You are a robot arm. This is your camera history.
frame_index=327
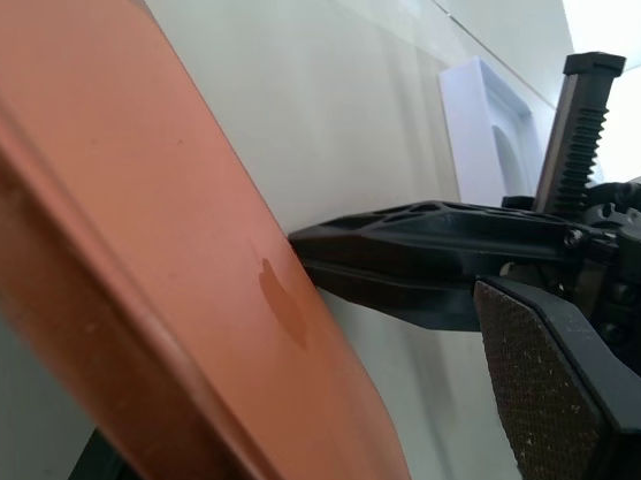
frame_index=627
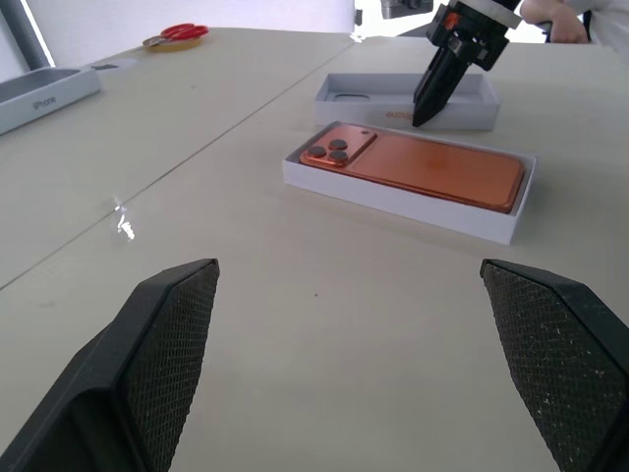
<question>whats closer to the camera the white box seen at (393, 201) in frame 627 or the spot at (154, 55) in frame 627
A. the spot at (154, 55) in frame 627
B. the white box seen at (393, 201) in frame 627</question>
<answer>B</answer>
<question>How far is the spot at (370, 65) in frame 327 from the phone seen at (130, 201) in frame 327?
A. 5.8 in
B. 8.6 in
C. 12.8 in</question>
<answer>A</answer>
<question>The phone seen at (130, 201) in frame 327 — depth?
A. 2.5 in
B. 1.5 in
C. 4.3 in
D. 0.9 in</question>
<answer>A</answer>
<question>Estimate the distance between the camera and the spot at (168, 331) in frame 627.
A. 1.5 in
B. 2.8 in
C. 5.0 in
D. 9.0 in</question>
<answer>B</answer>
